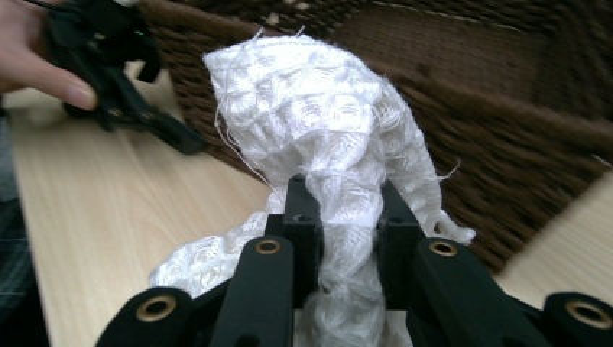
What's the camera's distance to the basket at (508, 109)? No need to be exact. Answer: 12 centimeters
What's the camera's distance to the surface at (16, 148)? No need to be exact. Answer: 28 centimeters
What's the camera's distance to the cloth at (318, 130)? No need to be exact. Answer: 9 centimeters
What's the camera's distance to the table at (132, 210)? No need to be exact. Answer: 24 centimeters
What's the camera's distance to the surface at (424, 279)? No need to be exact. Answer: 6 centimeters
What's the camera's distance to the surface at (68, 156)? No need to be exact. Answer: 27 centimeters
